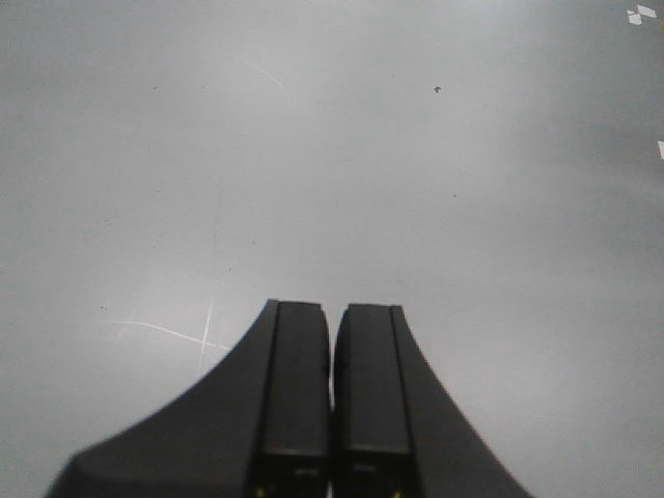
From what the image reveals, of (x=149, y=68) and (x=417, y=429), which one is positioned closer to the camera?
(x=417, y=429)

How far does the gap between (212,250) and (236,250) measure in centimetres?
4.6

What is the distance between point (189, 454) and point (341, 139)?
1.485 metres

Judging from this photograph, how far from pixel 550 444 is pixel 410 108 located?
1.033 metres

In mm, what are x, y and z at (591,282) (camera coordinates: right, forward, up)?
(568, 1078, -118)

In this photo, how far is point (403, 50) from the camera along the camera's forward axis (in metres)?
1.715

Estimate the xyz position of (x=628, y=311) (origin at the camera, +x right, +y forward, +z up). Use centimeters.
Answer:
(59.4, 99.5, -16.5)

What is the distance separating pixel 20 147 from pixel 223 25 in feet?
2.896

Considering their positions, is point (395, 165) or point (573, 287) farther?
point (395, 165)

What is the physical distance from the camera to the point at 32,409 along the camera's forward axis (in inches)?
34.33

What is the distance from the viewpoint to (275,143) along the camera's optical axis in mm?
1465

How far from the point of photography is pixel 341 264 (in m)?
1.013

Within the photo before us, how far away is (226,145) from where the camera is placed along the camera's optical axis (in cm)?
143.0

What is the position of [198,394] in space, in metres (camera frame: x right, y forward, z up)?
(-0.019, 0.079, -0.026)

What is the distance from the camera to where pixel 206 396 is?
0.256 feet

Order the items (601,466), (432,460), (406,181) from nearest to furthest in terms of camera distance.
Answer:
(432,460), (601,466), (406,181)

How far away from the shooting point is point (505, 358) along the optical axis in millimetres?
976

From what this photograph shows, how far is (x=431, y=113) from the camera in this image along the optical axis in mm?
1618

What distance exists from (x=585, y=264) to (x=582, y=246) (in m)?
0.058

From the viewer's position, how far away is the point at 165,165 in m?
1.193

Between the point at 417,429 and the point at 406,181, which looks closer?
the point at 417,429

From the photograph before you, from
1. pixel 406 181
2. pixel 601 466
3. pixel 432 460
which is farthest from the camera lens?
pixel 406 181

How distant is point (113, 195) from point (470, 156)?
1006 millimetres
